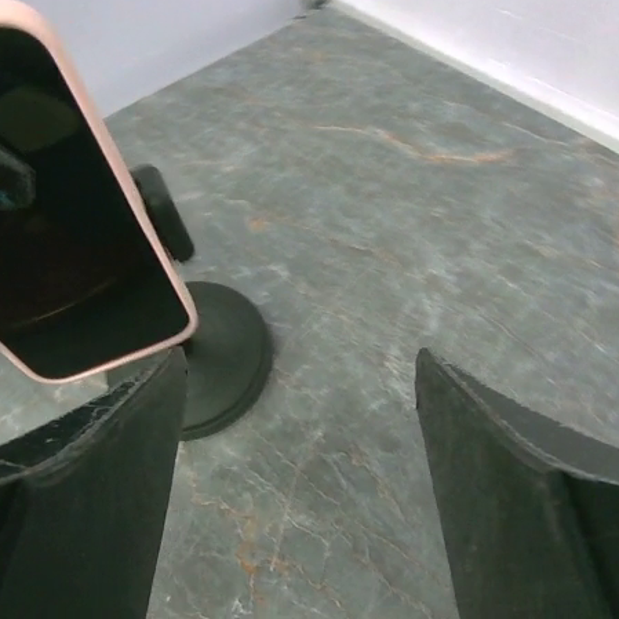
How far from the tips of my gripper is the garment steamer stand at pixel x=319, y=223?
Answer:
Can't see any garment steamer stand
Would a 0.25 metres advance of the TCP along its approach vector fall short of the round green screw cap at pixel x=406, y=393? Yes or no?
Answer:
No round green screw cap visible
